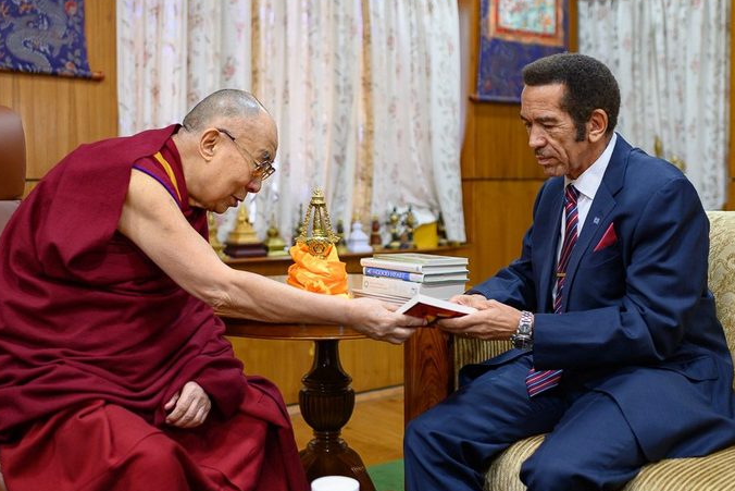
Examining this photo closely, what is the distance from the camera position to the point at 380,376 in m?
4.68

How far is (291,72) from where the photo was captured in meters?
4.46

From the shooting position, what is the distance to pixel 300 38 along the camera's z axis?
4.46 m

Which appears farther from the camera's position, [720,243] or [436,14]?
[436,14]

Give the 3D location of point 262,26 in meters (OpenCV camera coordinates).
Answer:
(-0.51, -1.07, 4.34)

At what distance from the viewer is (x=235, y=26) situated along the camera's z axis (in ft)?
14.0

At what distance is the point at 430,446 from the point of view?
78.1 inches

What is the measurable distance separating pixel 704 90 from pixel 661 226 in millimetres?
3442

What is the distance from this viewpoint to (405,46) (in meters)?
4.80

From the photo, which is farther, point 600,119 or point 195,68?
point 195,68

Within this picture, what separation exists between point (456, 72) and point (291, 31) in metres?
1.04

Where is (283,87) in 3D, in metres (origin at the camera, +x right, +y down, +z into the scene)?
(-0.42, -0.78, 4.41)

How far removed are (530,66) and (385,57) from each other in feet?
8.92

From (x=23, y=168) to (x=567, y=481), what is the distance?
65.5 inches

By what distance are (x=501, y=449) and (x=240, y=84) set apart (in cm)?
273

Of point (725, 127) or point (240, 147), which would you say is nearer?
point (240, 147)

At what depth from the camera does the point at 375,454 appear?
3570 mm

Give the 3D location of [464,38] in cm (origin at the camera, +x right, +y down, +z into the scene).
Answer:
(55, -118, 507)

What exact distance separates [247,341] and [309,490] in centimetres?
199

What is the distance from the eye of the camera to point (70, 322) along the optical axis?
1.89m

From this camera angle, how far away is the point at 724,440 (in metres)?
1.85

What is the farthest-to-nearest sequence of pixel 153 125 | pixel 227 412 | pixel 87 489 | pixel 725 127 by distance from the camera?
pixel 725 127, pixel 153 125, pixel 227 412, pixel 87 489

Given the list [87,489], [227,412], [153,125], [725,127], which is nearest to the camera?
[87,489]
